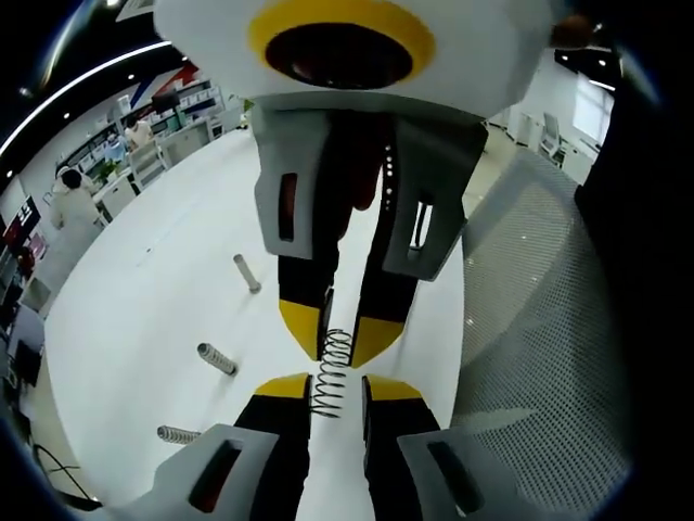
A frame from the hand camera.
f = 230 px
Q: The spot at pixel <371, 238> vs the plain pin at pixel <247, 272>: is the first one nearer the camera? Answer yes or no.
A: No.
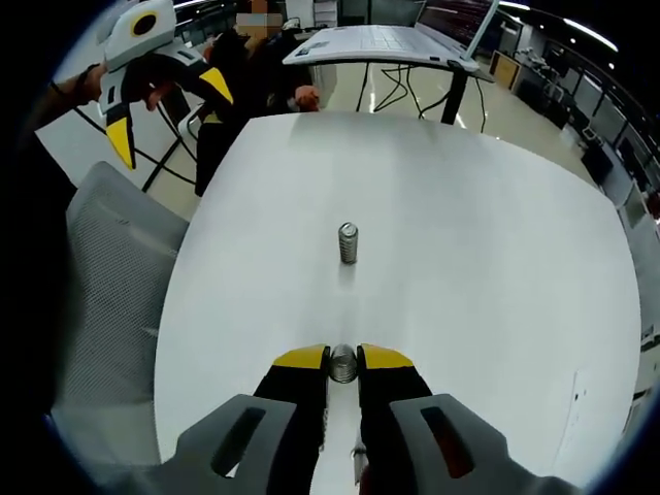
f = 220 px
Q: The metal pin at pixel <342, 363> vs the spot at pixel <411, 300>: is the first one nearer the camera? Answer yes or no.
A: Yes.
